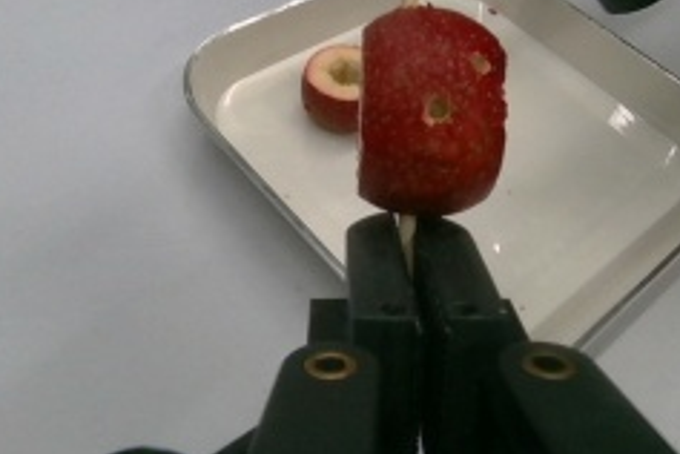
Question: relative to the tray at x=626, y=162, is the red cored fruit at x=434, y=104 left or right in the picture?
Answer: Left

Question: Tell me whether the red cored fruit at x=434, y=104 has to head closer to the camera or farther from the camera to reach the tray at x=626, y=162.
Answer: Farther

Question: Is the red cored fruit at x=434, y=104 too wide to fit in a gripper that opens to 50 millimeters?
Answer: No

